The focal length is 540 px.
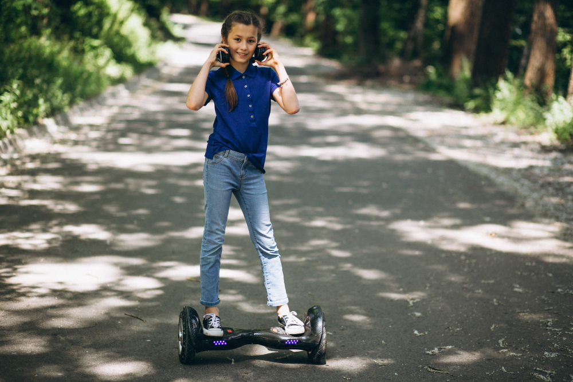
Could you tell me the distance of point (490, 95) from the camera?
13.3 m

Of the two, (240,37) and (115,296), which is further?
(115,296)

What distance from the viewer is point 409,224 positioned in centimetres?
617

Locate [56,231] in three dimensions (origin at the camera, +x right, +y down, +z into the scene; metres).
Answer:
(-2.30, 0.40, 5.39)

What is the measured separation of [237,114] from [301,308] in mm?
1644

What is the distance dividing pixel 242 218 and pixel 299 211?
0.72 m

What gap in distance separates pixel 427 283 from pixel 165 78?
53.8 ft

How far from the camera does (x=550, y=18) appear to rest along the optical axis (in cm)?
1134

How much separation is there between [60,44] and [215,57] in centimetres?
1161

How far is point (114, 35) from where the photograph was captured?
18.0 meters

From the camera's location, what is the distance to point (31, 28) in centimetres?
1309

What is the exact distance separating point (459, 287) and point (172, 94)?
40.3 feet

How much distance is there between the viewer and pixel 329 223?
20.1 ft

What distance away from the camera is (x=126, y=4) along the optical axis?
20172 millimetres

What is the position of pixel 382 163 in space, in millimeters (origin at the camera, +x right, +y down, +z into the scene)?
(1571, -450, 8805)

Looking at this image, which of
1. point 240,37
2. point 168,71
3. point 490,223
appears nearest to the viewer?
point 240,37

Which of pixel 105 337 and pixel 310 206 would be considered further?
pixel 310 206

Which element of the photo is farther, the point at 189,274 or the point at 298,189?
the point at 298,189

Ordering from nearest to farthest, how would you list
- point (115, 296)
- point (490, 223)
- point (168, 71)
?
point (115, 296) → point (490, 223) → point (168, 71)

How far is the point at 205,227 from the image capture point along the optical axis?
3.48 metres

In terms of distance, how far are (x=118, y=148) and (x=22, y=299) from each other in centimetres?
520

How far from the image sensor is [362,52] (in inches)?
1023

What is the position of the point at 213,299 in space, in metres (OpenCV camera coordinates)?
(-0.48, 0.71, 3.52)
